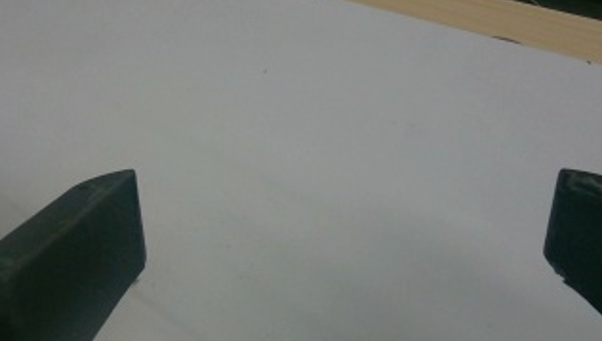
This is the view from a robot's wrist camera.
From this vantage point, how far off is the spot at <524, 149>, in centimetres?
roughly 23.2 cm
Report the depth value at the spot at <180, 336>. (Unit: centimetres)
roughly 18.2 cm
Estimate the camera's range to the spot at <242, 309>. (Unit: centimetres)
roughly 18.7 cm
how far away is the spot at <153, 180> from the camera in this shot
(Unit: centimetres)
roughly 23.4 cm
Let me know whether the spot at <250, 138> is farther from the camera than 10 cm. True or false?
true
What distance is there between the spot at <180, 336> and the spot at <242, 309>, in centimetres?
roughly 2.9 cm
